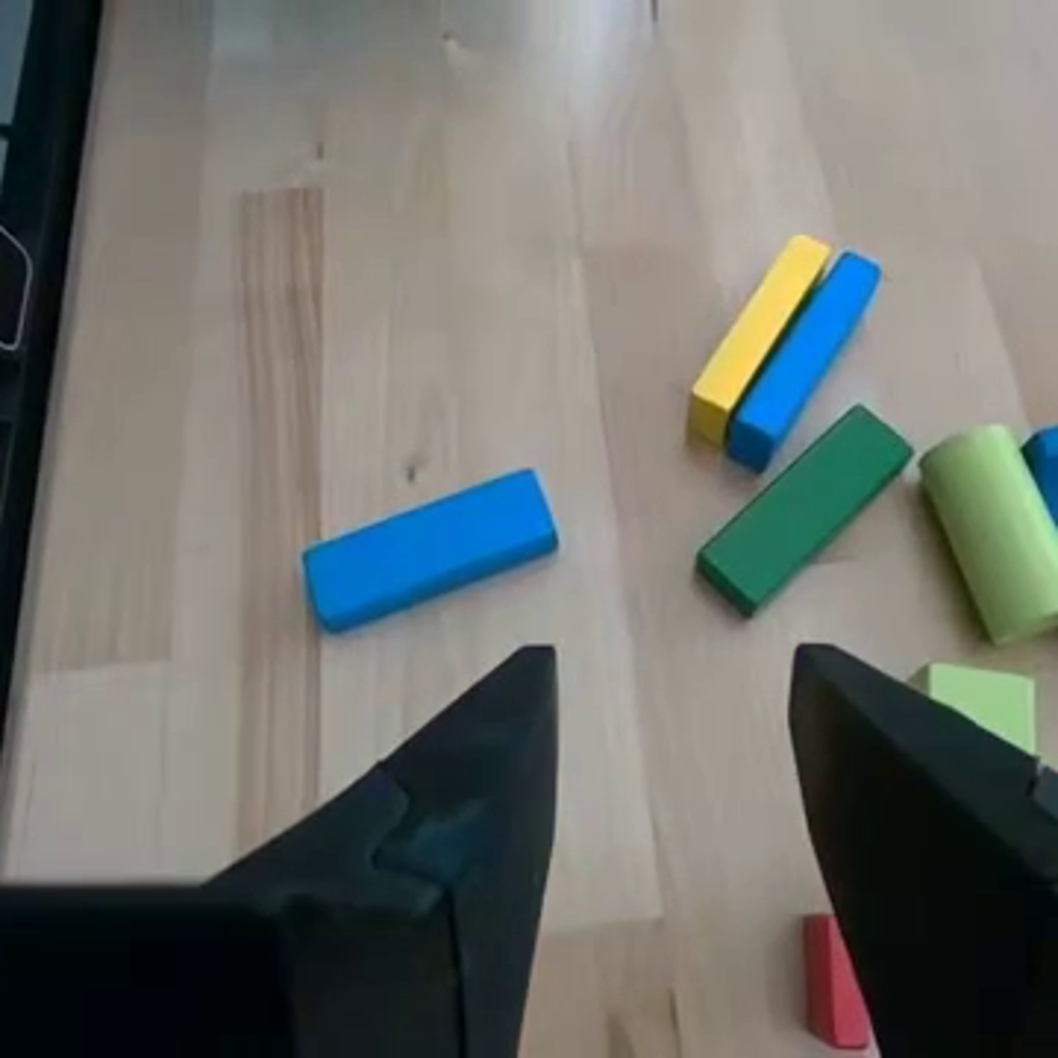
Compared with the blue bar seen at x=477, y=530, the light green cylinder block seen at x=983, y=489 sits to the right in the photo.
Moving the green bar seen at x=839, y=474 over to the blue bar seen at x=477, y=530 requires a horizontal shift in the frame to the left.
